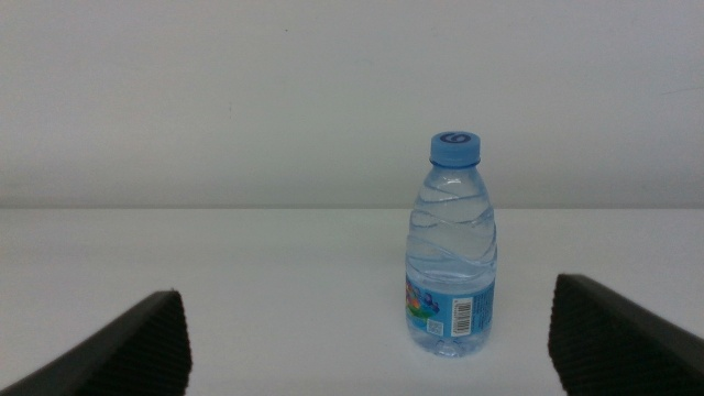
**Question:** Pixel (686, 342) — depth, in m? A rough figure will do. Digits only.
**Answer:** 0.08

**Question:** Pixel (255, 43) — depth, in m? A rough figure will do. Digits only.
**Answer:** 0.59

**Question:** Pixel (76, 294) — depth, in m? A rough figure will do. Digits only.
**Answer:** 0.46

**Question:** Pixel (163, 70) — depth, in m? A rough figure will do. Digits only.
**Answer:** 0.62

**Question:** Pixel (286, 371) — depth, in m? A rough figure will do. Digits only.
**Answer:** 0.38

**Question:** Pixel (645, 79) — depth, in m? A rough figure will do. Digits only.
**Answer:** 0.58

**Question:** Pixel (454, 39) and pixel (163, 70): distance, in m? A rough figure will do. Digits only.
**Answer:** 0.35

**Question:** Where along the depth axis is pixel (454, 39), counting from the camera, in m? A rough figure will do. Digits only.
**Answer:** 0.57

